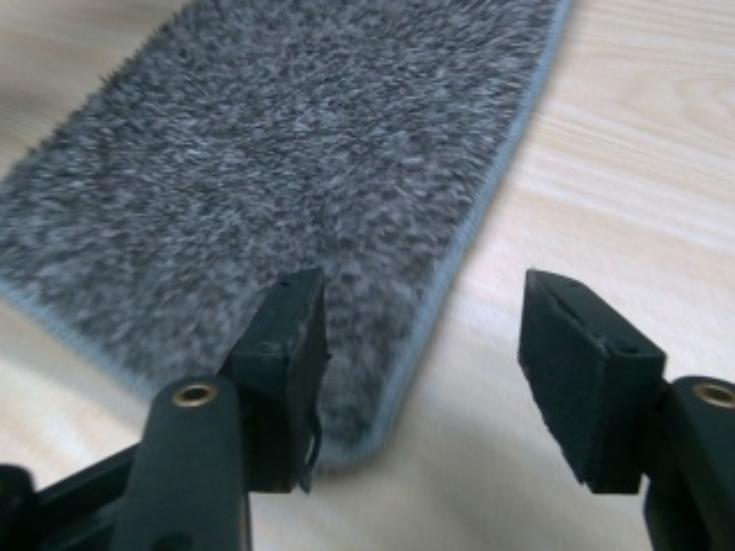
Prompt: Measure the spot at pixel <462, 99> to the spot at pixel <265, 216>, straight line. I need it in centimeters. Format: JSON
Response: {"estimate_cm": 8.3}

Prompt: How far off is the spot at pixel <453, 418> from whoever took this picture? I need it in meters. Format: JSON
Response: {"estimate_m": 0.125}

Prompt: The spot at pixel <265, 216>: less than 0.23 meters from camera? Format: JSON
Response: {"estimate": true}

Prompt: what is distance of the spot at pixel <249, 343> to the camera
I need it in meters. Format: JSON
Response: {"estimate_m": 0.073}

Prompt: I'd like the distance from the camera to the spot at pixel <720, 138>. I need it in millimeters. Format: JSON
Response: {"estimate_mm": 162}

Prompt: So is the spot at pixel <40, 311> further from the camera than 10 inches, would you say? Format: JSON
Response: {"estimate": false}

